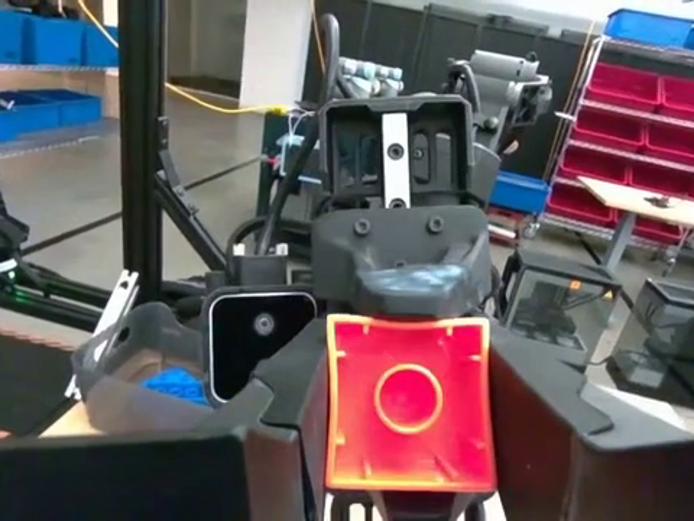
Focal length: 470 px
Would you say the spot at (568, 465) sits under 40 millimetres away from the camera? No.
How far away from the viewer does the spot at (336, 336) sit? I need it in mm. 94 millimetres.
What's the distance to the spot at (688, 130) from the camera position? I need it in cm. 338.8 centimetres.
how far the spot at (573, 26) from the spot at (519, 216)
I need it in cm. 154.2 centimetres.
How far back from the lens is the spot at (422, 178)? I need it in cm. 18.8 centimetres.
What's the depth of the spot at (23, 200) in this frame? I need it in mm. 3028 millimetres.
